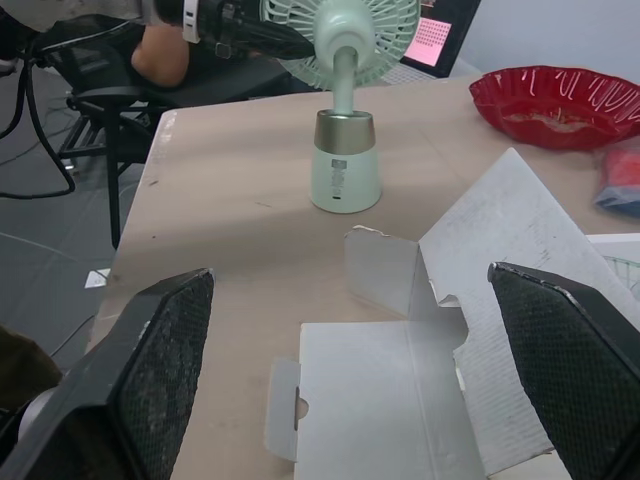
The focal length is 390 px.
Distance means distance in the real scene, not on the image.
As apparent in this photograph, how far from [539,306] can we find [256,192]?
41.1 cm

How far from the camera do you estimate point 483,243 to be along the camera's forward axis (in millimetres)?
164

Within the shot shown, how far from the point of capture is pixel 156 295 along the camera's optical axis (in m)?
0.07

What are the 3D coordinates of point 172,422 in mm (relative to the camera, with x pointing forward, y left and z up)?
(70, 27, -32)

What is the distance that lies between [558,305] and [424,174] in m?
0.41

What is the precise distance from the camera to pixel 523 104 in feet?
1.74

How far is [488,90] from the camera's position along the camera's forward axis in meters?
0.53

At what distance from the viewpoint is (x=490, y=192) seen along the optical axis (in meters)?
0.17

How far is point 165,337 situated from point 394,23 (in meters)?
0.34

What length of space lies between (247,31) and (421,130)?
1.048 feet

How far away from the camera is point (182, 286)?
82 millimetres

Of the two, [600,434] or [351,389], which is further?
[351,389]

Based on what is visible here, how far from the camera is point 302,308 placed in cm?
32.3

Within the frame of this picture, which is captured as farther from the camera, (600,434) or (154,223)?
(154,223)

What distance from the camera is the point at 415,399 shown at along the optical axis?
9.89 inches

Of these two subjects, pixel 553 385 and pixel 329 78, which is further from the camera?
pixel 329 78

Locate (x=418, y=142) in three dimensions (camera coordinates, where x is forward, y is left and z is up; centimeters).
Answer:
(53.4, -13.1, 13.6)
